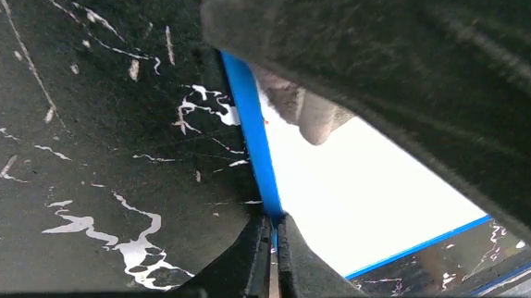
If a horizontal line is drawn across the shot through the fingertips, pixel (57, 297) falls below it.
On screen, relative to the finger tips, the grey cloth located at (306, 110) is higher.
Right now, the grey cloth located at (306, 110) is 2.7 in from the gripper tips.
